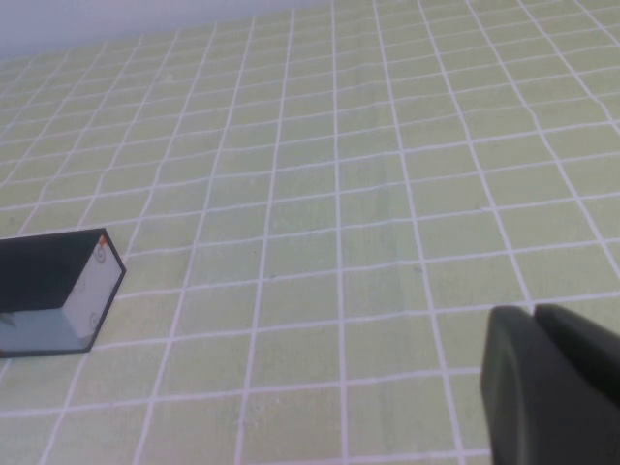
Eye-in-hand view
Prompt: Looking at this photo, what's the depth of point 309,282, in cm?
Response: I'd estimate 34.2 cm.

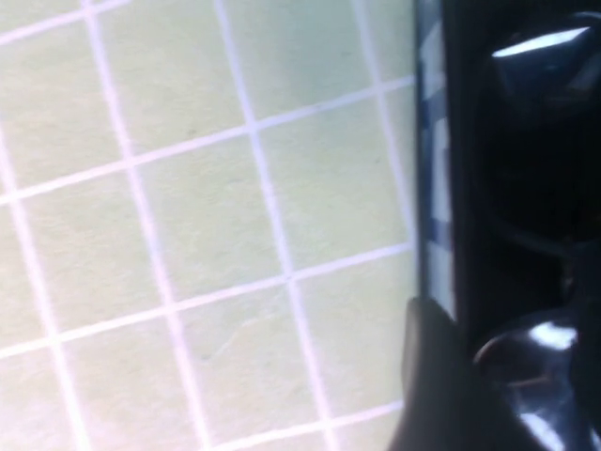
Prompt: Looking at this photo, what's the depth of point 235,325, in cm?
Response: I'd estimate 18.1 cm.

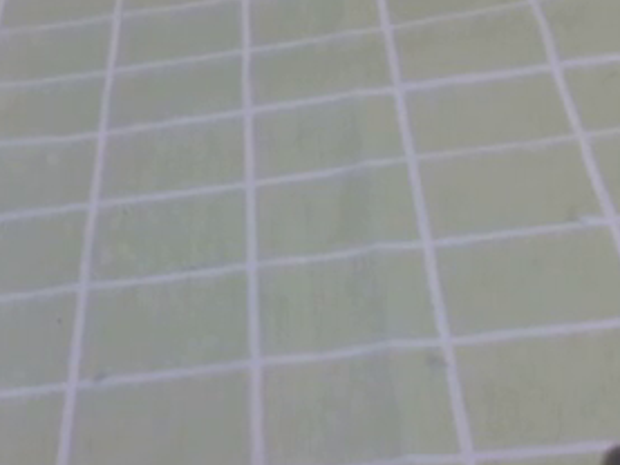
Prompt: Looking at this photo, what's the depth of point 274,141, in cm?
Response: I'd estimate 41.6 cm.

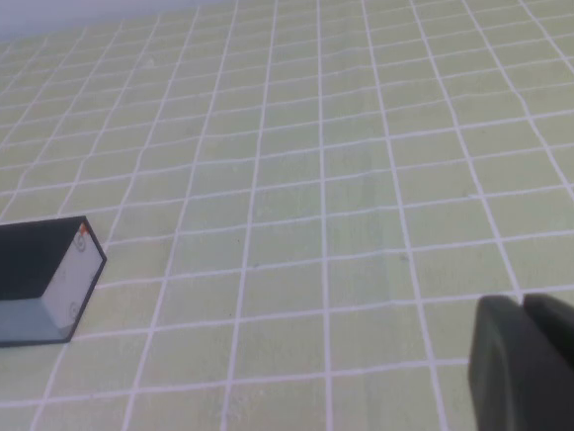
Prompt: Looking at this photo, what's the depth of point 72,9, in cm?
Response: I'd estimate 78.5 cm.

